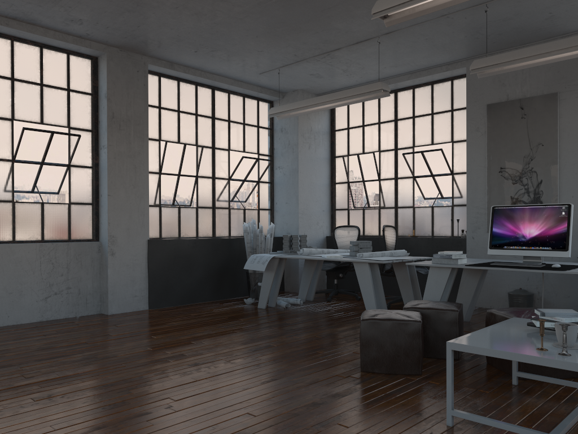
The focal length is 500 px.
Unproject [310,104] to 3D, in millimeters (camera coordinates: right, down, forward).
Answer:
(279, -1625, 6425)

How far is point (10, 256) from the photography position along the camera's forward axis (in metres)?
5.45

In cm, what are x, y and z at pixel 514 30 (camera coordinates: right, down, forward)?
(254, -226, 564)

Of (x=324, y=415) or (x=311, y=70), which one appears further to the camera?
(x=311, y=70)

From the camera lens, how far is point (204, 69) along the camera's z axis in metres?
7.00

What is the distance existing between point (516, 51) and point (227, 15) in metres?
2.87

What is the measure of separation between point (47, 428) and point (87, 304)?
3628mm

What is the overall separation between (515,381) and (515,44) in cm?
445

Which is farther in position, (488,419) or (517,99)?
(517,99)

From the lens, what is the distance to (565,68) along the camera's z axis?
5.81m

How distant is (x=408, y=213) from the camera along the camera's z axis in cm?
761

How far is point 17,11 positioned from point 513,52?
4.92 metres

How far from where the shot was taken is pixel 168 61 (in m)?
6.66

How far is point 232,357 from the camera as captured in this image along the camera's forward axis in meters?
4.04

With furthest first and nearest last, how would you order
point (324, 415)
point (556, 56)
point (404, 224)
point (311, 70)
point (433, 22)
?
1. point (404, 224)
2. point (311, 70)
3. point (433, 22)
4. point (556, 56)
5. point (324, 415)

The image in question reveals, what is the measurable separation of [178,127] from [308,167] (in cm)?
223

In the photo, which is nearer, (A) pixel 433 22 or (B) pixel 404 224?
(A) pixel 433 22

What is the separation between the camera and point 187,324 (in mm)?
5480

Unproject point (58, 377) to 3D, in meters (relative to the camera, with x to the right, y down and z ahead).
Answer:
(-1.63, 1.03, 3.54)

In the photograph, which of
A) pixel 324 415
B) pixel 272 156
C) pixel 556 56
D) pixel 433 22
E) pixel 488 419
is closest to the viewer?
pixel 488 419

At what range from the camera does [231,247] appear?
7447mm

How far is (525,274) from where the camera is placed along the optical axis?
6.14 meters

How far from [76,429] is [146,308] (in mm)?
3890
